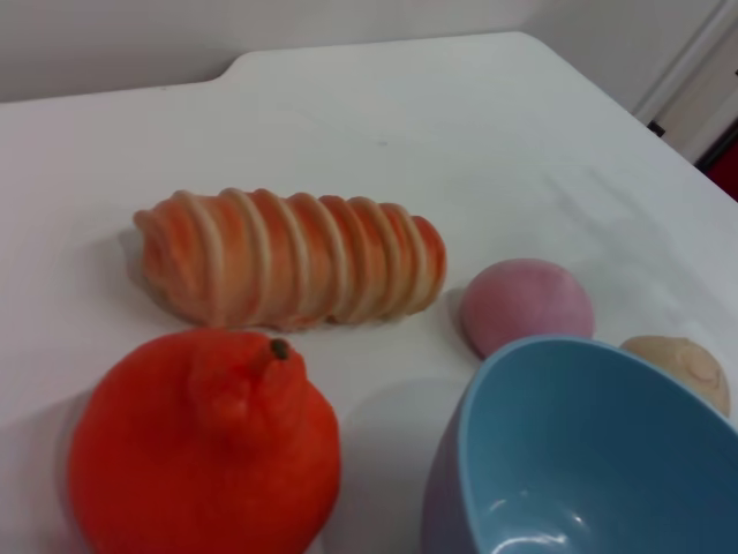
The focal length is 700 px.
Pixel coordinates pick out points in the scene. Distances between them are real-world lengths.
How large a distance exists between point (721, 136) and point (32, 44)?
1873 mm

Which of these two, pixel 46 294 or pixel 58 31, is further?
pixel 58 31

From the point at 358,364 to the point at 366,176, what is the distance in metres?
0.146

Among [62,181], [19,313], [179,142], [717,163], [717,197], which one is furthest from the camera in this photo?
[717,163]

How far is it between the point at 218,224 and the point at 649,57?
1.005 metres

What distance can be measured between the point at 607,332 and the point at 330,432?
0.802ft

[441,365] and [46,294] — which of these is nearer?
[46,294]

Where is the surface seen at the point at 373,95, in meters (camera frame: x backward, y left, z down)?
(-0.494, -0.008, -0.130)

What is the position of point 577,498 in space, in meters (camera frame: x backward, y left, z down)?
(-0.286, -0.087, 0.088)

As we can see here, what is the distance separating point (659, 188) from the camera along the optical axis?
0.596 m

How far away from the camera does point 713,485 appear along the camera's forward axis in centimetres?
26.1

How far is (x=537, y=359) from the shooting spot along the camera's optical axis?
0.859 ft

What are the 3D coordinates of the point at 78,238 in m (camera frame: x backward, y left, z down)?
(-0.296, 0.118, -0.018)

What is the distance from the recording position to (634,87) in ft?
3.790

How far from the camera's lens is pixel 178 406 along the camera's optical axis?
0.201 m

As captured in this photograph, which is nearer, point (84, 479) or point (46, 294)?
point (84, 479)

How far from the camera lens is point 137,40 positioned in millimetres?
392

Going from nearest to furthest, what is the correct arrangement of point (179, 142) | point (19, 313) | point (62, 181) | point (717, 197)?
point (19, 313)
point (62, 181)
point (179, 142)
point (717, 197)

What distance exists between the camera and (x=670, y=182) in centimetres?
61.6

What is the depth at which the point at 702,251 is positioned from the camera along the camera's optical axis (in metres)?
0.548

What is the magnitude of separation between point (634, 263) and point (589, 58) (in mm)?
518

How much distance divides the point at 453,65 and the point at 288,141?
0.237 meters

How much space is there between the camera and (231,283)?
0.894 ft
